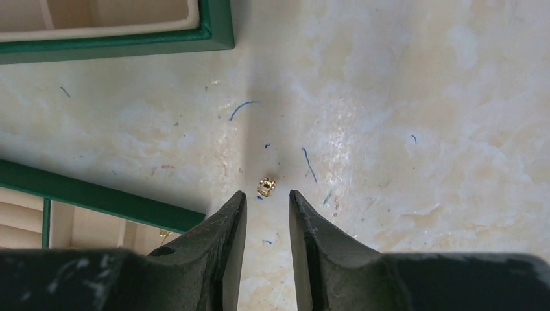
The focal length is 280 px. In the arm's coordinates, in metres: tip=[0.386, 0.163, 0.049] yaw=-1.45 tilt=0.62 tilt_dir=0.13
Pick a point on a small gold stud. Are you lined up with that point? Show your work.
Small gold stud: at (266, 187)
Going straight down, the gripper lands at: (268, 177)
Gap right in the image ≈ -0.002 m
Gap up in the image ≈ -0.007 m
Image right, in the arm's axes = (cos(yaw), sin(yaw)) = (cos(-1.45), sin(-1.45)) = (0.121, -0.993)
Image up, in the arm's axes = (-sin(yaw), cos(yaw)) = (0.993, 0.121)
Move = gap right × image right + gap up × image up = -0.002 × (0.121, -0.993) + (-0.007) × (0.993, 0.121) = (-0.007, 0.001) m
Goal = tip + move = (0.386, 0.163) + (-0.007, 0.001) = (0.379, 0.164) m
Distance to move = √((-0.007)² + 0.001²) = 0.007 m
Lined up (within 0.02 m)? 0.007 < 0.02, so yes
